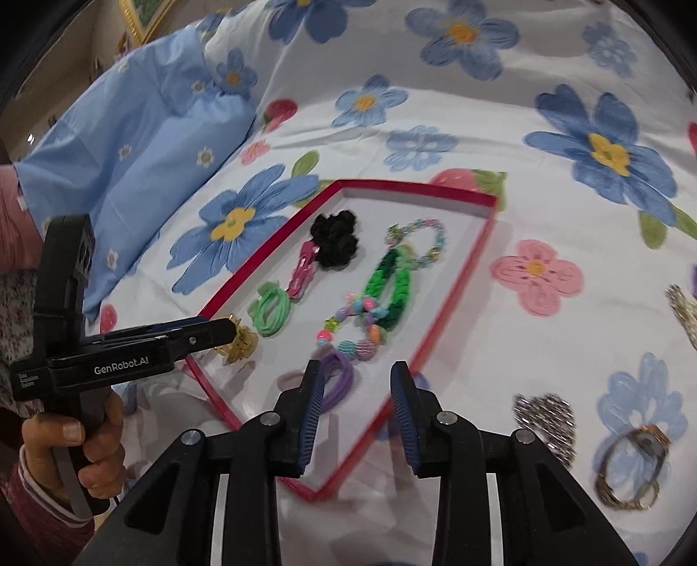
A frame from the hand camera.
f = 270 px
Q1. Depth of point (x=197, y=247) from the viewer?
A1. The depth of point (x=197, y=247) is 381 millimetres.

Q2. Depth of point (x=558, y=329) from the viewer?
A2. The depth of point (x=558, y=329) is 154 millimetres.

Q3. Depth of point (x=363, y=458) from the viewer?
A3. The depth of point (x=363, y=458) is 144 millimetres.

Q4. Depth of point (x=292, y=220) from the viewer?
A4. The depth of point (x=292, y=220) is 306 millimetres.

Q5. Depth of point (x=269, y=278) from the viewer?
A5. The depth of point (x=269, y=278) is 280 millimetres.

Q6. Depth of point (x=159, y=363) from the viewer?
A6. The depth of point (x=159, y=363) is 110 millimetres.

